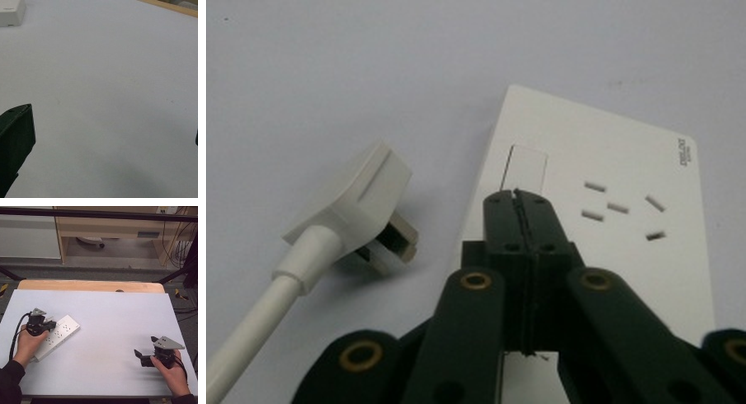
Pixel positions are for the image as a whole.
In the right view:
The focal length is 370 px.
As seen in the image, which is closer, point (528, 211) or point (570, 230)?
point (528, 211)

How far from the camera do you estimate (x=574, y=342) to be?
6.9cm

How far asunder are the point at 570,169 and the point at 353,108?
10.1 cm

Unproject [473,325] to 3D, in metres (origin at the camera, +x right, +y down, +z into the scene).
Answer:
(0.000, 0.020, 0.058)

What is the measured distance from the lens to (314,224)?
0.102 metres

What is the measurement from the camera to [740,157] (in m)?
0.189

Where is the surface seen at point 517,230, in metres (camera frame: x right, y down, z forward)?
(0.009, 0.006, 0.084)

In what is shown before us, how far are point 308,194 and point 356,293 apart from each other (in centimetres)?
4.5

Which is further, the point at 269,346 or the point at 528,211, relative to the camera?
the point at 269,346

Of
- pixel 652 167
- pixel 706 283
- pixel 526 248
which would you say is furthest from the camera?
pixel 652 167

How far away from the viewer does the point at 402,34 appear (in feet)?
0.648

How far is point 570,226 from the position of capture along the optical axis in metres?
0.123

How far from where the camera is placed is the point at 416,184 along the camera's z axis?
150mm

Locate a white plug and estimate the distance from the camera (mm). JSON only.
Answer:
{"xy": [358, 206], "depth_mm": 101}

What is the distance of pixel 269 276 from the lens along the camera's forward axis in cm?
12.2

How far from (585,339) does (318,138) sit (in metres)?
0.135

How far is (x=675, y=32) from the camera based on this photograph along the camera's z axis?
0.792 feet

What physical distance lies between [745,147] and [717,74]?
5.8 centimetres
